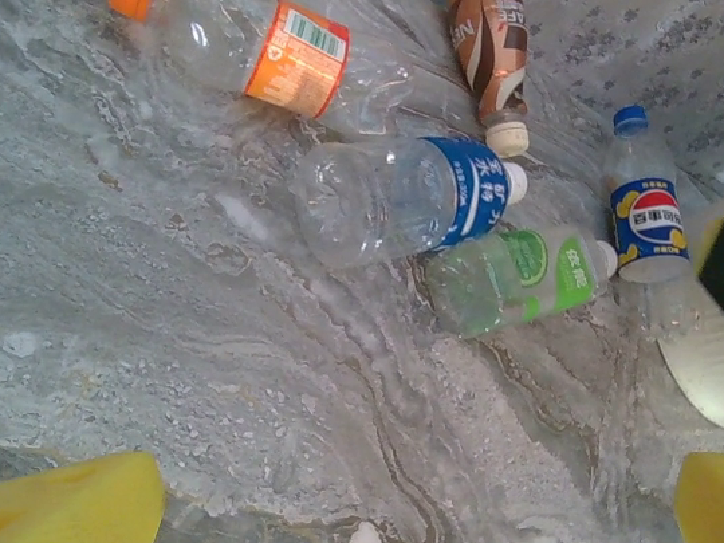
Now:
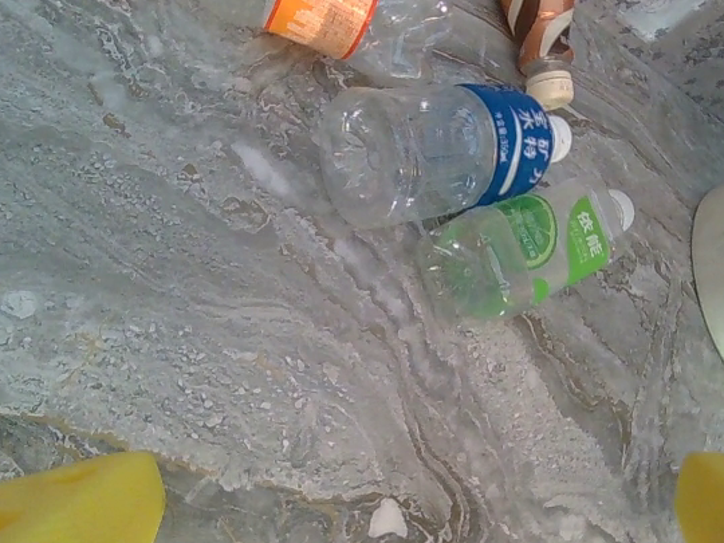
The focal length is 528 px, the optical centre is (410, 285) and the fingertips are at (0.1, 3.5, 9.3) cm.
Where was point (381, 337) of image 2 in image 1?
[356, 369]
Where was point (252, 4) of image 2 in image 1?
[232, 72]
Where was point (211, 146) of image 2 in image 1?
[196, 198]
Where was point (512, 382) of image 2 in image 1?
[482, 409]
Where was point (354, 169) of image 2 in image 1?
[328, 215]
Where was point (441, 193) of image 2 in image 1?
[408, 235]
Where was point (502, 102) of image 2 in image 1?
[460, 152]
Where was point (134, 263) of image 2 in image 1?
[126, 305]
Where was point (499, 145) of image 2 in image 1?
[458, 190]
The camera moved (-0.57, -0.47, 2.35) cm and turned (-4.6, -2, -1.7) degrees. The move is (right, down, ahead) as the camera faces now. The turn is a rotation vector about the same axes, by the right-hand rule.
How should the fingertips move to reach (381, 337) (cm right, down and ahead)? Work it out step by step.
In image 1: (356, 369)
Lens distortion: small
Corrected for the turn = (356, 369) rotated by (4.6, 2, 1.7) degrees = (373, 324)
Disparity in y = 324 - 337 = -13 px
Pixels from centre = 324 - 285 = 39 px
Depth = (focal length · move down - pixels from centre · move ahead) / disparity = (528 · (-0.47) - 39 · 2.35) / (-13) = (-248.16 - 91.65) / (-13) = -339.81 / (-13) = 26.1 cm
Right of the camera = (x - centre x) · depth / focal length = (381 - 410) · 26.1 / 528 = -1.4 cm
Down from the camera = (y - centre y) · depth / focal length = (337 - 285) · 26.1 / 528 = 2.6 cm
Offset = (right, down, depth) - fingertips = (-1.4, 2.6, 26.1) - (0.1, 3.5, 9.3) = (-1.5, -0.9, 16.8) cm
Would the fingertips close on that exact spot? no
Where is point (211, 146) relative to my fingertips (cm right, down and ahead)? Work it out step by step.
In image 1: (196, 198)
Lens distortion: small
Corrected for the turn = (196, 198) rotated by (4.6, 2, 1.7) degrees = (217, 149)
Disparity in x = 217 - 211 = 6 px, too small to triangulate
Depth ≈ 24.1 cm
Right of the camera = (x - centre x) · depth / focal length = (211 - 410) · 24.1 / 528 = -9.1 cm
Down from the camera = (y - centre y) · depth / focal length = (146 - 285) · 24.1 / 528 = -6.3 cm
Offset = (right, down, depth) - fingertips = (-9.1, -6.3, 24.1) - (0.1, 3.5, 9.3) = (-9.2, -9.8, 14.8) cm
Would the fingertips close on that exact spot? no
